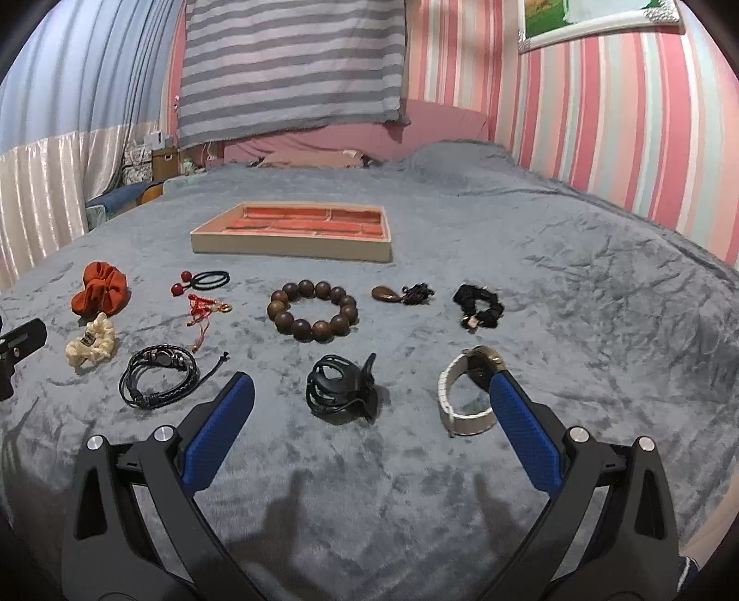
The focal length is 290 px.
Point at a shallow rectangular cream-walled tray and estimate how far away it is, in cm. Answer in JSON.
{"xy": [322, 222], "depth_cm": 59.8}
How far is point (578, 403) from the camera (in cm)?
19.4
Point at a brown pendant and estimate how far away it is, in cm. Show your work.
Location: (381, 293)
Edges: (372, 290), (400, 298)
Apparent size = √((400 − 372)² + (298 − 290)²) = 29 px
True size ≈ 3.6 cm
Distance from the camera = focal length × true size ÷ apparent size = 290 × 3.6 ÷ 29 = 36.0 cm
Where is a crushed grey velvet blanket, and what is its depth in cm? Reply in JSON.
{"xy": [414, 537], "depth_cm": 11.4}
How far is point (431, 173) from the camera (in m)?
1.274
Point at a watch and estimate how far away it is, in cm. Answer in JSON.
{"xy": [481, 364], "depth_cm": 22.4}
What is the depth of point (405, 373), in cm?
23.6
